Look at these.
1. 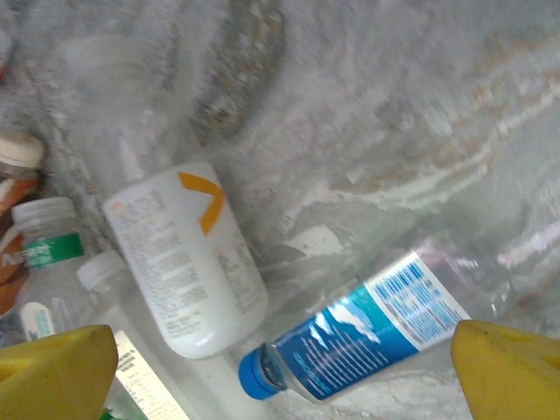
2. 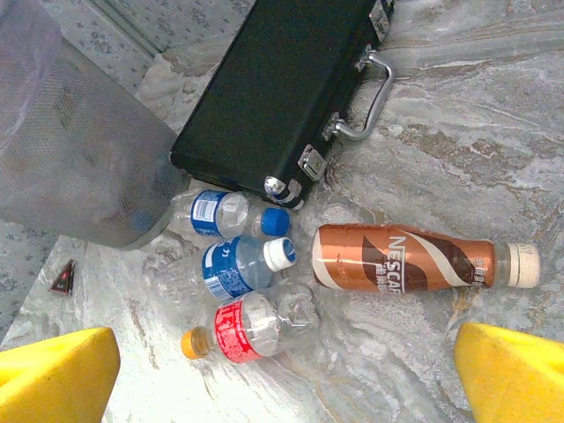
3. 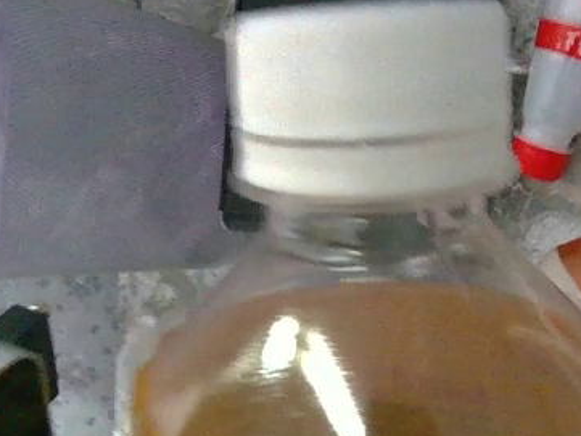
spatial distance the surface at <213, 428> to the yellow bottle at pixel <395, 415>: 0.9 inches
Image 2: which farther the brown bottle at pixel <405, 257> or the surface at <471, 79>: the surface at <471, 79>
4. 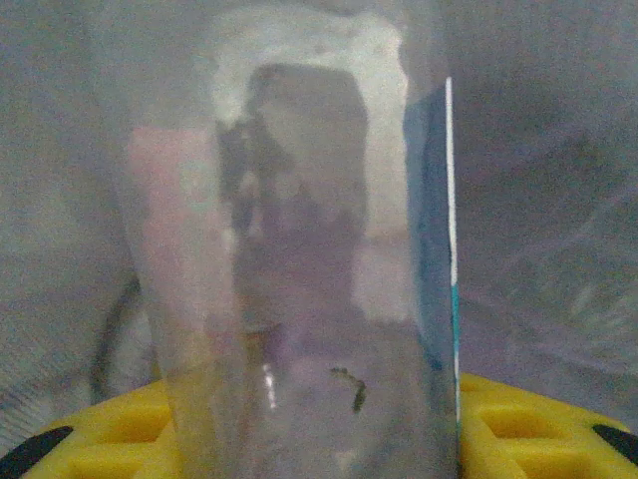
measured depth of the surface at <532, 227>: 10.0 inches
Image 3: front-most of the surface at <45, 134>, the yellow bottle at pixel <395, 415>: the yellow bottle at pixel <395, 415>
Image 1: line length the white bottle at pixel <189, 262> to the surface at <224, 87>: 4.3 inches
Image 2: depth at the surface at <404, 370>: 10.9 inches
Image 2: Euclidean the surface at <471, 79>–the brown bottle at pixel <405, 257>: 8.5 inches
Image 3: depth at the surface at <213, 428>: 3.1 inches
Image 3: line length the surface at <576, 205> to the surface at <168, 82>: 12.7 inches
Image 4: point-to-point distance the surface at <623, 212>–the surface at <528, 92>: 4.1 inches
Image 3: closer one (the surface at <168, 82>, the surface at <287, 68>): the surface at <287, 68>
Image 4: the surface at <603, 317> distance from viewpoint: 9.8 inches
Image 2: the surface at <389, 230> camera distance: 10.8 inches
